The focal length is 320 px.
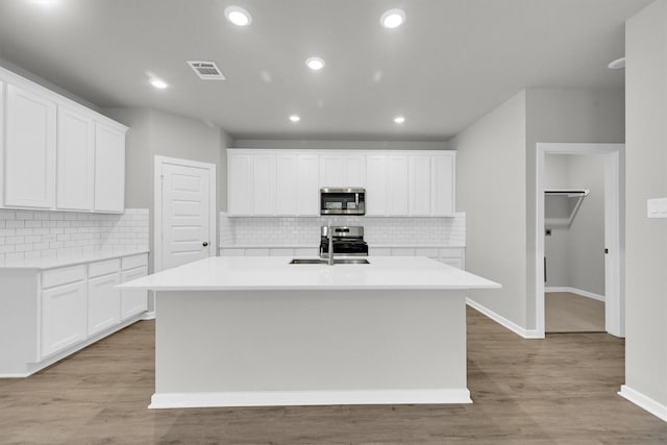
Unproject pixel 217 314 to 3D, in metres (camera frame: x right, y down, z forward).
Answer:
(-0.81, 0.64, 2.21)

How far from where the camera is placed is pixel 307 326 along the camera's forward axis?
7.36 ft

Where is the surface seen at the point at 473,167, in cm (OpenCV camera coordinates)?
(211, -83, 478)

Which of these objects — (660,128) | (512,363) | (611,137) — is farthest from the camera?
(611,137)

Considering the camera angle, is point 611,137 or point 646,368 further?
point 611,137

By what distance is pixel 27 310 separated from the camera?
8.54 ft

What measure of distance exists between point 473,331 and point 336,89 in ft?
10.4

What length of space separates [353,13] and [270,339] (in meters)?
2.37

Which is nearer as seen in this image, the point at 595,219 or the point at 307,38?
the point at 307,38

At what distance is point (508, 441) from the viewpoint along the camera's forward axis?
6.04ft

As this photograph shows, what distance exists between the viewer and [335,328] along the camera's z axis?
2.25 metres

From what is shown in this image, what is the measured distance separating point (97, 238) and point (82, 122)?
1.46m

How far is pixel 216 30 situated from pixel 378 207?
143 inches

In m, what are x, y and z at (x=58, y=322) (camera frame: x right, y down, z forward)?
(-2.43, 0.88, 2.81)

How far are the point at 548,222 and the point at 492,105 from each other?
2988mm

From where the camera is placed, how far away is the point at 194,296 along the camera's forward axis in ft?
7.20

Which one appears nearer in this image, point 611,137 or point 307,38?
point 307,38

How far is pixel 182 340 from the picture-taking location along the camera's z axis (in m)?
2.19

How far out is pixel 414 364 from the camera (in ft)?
7.34

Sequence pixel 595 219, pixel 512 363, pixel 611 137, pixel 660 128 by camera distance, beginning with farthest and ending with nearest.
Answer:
1. pixel 595 219
2. pixel 611 137
3. pixel 512 363
4. pixel 660 128

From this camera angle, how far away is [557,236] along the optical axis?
5.82m

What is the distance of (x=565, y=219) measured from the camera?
19.0ft

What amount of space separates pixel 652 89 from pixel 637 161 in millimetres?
483
